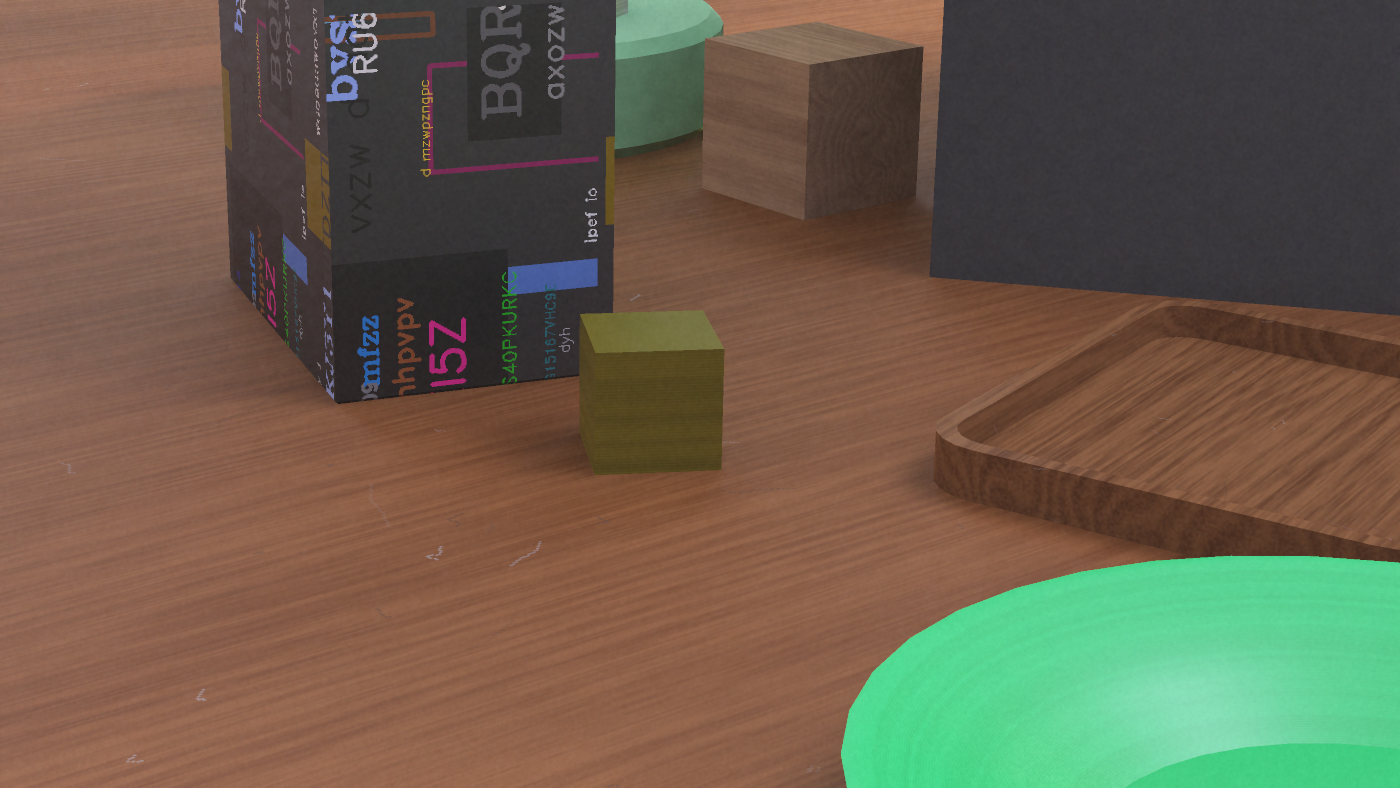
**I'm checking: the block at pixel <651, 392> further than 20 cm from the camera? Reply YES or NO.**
YES

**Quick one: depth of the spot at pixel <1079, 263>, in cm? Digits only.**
63.1

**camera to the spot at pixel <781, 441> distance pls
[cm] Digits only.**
52.5

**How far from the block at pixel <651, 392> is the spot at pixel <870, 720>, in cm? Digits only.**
15.4

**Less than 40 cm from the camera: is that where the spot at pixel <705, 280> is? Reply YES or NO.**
NO

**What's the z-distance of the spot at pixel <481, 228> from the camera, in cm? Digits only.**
54.0

